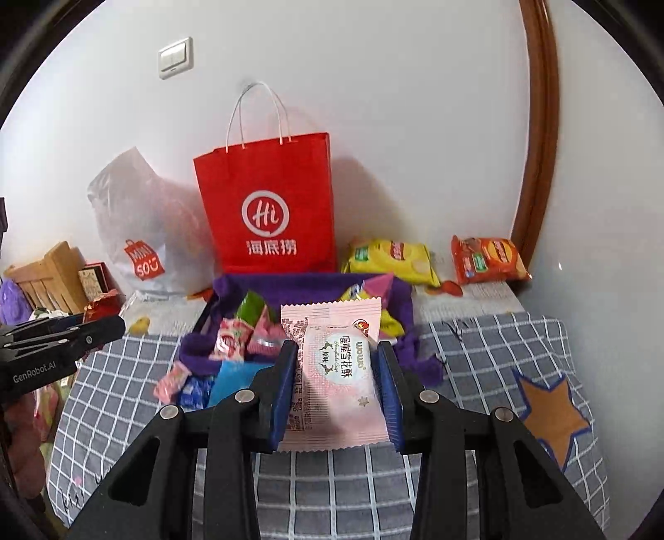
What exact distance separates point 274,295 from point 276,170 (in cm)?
22.3

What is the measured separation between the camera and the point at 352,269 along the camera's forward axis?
472 mm

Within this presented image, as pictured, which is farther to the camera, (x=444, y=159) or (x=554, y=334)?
(x=444, y=159)

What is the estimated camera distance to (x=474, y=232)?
0.541 m

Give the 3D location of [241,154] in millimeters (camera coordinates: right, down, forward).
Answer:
(-145, -195, 336)

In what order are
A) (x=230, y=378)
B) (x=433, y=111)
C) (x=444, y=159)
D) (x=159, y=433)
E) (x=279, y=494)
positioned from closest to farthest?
(x=159, y=433)
(x=279, y=494)
(x=230, y=378)
(x=433, y=111)
(x=444, y=159)

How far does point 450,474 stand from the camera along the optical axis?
0.045 meters

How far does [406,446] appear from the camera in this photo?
0.210ft

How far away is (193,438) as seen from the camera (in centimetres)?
6.1

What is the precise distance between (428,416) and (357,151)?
48.4 cm

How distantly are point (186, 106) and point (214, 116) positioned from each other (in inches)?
3.03

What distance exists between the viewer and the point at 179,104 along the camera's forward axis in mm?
362

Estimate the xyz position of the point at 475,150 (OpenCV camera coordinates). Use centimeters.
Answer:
(29.3, -28.0, 43.3)

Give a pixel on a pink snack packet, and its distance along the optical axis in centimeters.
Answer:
[340, 374], 10.3 centimeters

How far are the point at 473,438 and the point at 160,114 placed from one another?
671 millimetres

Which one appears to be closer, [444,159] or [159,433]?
[159,433]

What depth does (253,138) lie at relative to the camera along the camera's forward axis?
1.403ft

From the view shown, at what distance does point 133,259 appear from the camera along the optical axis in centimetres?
39.9
